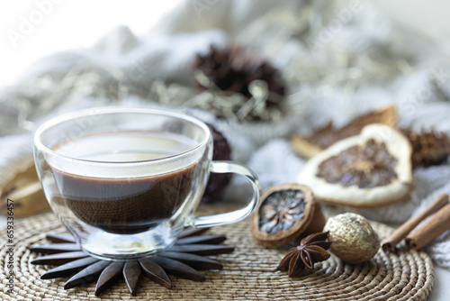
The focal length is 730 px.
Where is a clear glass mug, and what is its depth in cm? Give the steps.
Position in the image: (130, 177)
Edge pixels: (36, 167), (259, 192)
Span in pixels = √((259 − 36)² + (192 − 167)²) = 224 px
Actual span ≈ 12.1 cm
Distance from the camera = focal length × actual span / span in pixels = 730 × 12.1 / 224 = 39.4 cm
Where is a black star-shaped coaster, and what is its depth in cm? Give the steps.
Position in the image: (131, 269)
Edge pixels: (32, 262), (232, 250)
Span in pixels = √((232 − 32)² + (262 − 250)²) = 200 px
Actual span ≈ 10.7 cm
Distance from the camera = focal length × actual span / span in pixels = 730 × 10.7 / 200 = 39.1 cm
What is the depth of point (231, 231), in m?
0.457
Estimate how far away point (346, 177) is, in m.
0.500
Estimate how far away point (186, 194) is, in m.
0.400
